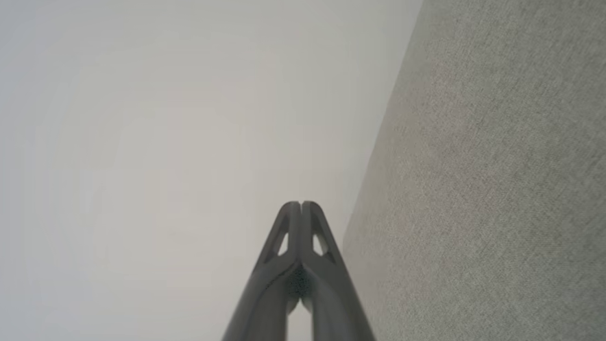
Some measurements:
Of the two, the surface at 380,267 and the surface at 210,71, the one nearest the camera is the surface at 380,267.
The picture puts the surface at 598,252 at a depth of 134 millimetres.
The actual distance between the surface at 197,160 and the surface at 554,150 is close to 517 millimetres.
